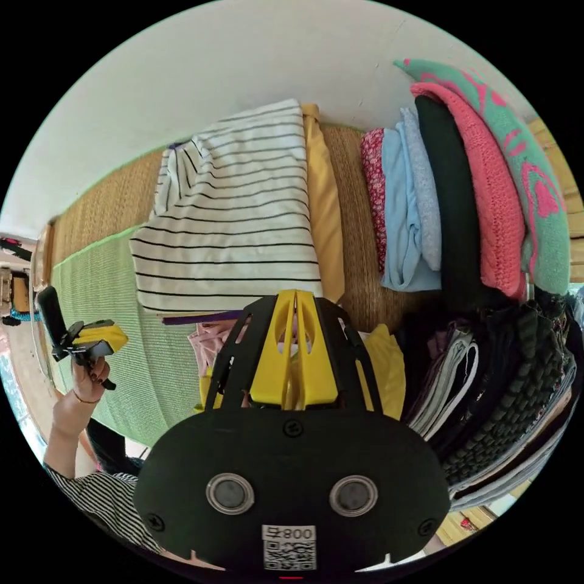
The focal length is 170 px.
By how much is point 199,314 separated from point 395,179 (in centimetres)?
49.9

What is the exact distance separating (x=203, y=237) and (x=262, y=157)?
0.215 m

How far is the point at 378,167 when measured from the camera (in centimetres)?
32.9

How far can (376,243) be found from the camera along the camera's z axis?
16.68 inches

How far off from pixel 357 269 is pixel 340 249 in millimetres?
149

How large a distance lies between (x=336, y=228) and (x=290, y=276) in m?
0.138

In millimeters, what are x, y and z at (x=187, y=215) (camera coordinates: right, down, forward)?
(-202, -151, 260)

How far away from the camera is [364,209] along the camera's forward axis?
0.425m

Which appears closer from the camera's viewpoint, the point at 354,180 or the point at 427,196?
the point at 427,196

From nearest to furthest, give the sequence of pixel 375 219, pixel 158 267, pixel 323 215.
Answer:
1. pixel 158 267
2. pixel 323 215
3. pixel 375 219

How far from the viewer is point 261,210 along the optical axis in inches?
10.68

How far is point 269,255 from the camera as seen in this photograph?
268mm

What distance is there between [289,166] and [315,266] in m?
0.218

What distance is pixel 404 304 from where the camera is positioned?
16.68 inches

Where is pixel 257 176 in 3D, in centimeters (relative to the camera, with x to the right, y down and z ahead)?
(-7.6, -24.1, 28.8)

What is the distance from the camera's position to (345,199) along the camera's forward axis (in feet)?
1.387

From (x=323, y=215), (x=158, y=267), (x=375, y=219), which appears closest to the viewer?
(x=158, y=267)

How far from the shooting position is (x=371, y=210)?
16.33 inches

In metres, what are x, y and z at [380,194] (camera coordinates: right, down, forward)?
(0.217, -0.256, 0.352)

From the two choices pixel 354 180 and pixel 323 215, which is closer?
pixel 323 215

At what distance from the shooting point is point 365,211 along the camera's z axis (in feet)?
1.394

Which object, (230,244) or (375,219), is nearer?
(230,244)

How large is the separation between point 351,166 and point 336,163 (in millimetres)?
50
